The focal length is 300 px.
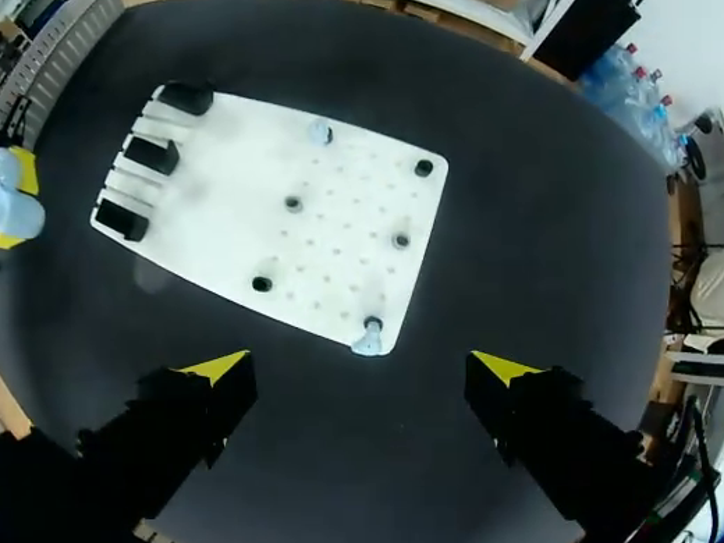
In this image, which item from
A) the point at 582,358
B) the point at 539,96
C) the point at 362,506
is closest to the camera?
the point at 362,506

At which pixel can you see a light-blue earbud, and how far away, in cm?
(369, 336), 17.4 cm

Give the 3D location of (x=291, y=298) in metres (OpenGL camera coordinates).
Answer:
(-0.049, -0.019, -0.200)

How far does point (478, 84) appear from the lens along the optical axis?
234 mm

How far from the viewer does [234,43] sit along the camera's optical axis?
0.220 metres

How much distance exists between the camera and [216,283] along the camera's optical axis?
197 mm

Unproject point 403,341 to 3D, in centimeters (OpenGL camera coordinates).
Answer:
(2.9, -5.1, -20.9)

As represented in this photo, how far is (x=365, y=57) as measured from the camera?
22.7cm

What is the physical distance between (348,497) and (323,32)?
1.441ft

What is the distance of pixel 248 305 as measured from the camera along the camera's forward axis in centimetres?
19.8

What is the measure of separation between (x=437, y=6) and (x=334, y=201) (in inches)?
60.46

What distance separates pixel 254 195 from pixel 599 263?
327 mm

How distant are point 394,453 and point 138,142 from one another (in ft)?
1.078

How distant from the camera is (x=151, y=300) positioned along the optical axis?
197 mm

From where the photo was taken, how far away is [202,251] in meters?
0.198

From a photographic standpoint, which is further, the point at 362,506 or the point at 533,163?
the point at 533,163

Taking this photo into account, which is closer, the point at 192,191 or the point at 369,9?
the point at 192,191

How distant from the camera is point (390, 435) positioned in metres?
0.203
